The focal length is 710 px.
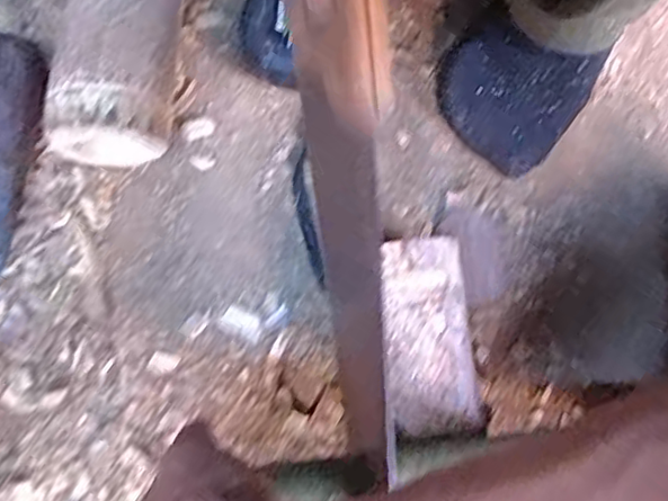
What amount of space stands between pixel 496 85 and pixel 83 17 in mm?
260

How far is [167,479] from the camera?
0.948 feet

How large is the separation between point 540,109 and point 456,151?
0.06 metres

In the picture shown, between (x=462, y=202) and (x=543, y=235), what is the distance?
5.6cm

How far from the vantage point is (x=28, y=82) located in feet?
1.46

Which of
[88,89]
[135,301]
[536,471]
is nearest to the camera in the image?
[536,471]

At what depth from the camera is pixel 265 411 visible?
1.421ft

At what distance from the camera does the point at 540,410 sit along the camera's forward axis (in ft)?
1.42

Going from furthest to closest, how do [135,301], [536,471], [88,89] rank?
[135,301] > [88,89] > [536,471]

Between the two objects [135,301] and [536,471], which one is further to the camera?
[135,301]

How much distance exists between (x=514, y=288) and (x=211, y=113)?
0.23 metres

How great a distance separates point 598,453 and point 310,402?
27.0cm

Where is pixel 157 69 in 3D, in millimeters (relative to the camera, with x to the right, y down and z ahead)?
(-109, -112, 430)

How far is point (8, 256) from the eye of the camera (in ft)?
1.49

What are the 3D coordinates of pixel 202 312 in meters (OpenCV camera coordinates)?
(-0.080, 0.036, 0.445)

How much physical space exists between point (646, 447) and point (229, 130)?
0.36m

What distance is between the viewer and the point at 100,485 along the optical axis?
0.43 m

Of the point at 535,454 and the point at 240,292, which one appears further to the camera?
the point at 240,292

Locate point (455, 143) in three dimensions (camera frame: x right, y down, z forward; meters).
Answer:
(0.082, -0.073, 0.473)

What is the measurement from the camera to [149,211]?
462mm

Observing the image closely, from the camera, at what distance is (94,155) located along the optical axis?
464mm

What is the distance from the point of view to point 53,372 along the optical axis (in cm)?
44.0

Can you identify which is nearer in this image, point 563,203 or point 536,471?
point 536,471
